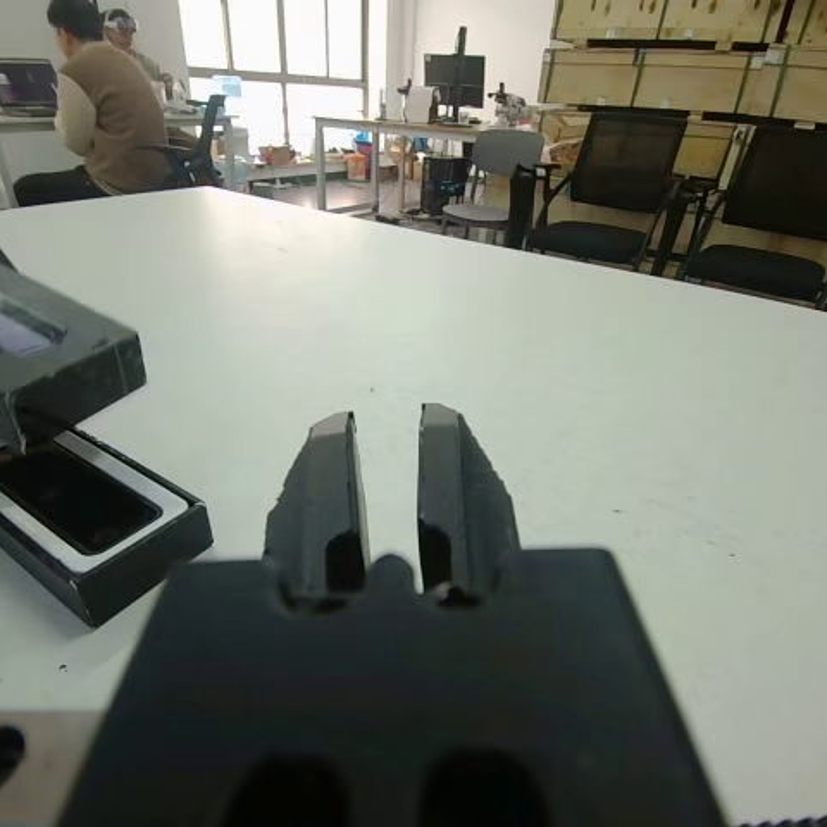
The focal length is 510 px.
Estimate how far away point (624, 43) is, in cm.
229.3
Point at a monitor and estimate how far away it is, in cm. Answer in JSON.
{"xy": [18, 81], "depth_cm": 239.9}
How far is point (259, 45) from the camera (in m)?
4.019
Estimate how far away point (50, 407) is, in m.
0.168
